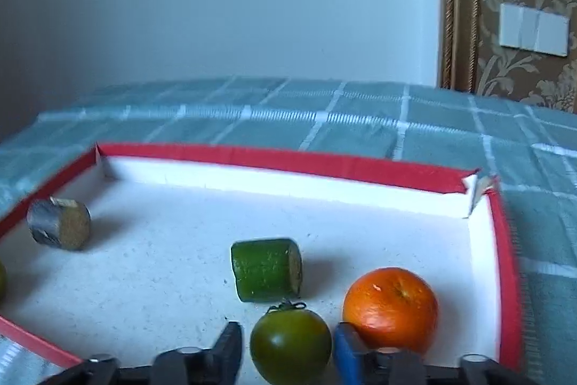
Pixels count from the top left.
Query: The orange @ [389, 305] and the green round fruit @ [291, 342]: distance (inches)?
Result: 2 inches.
Query: the green round fruit @ [291, 342], width
I need it in inches.
Result: 1 inch.
Query: Which is closest to the camera between the green round fruit @ [291, 342] and the orange?
Result: The green round fruit.
